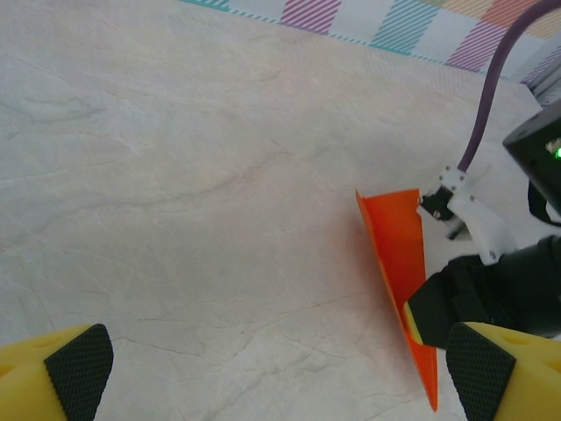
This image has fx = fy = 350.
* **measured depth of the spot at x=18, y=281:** 25.4 centimeters
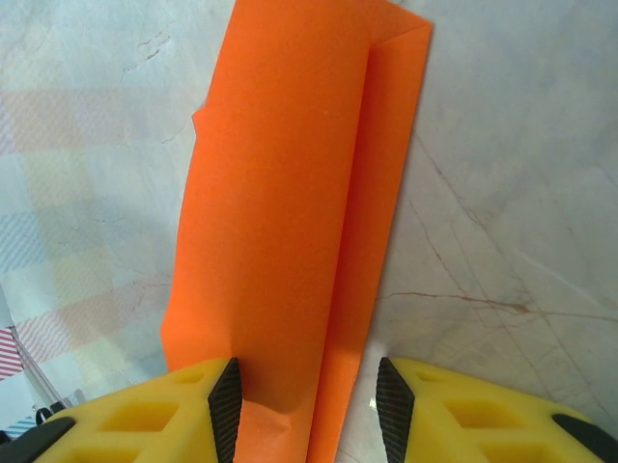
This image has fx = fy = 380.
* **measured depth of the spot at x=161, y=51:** 11.9 centimeters
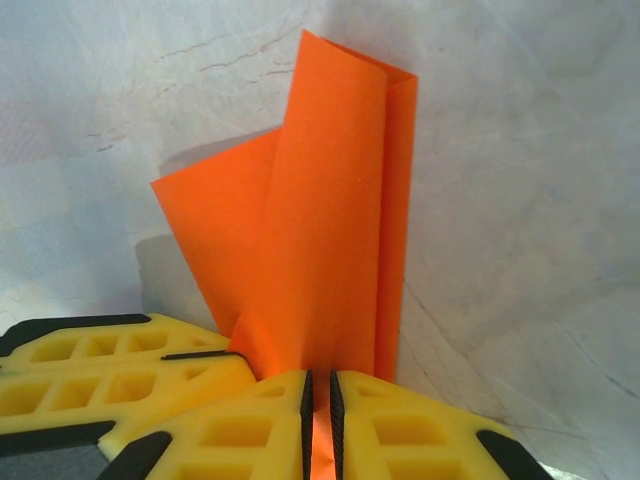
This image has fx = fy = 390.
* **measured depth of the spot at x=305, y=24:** 7.1 centimeters
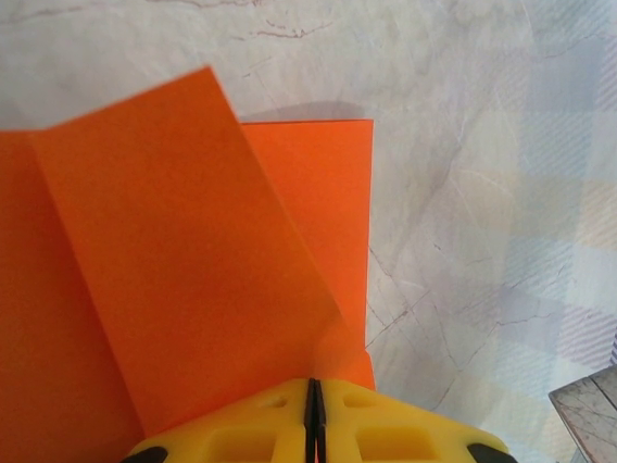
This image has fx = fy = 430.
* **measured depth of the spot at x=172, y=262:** 6.5 centimeters
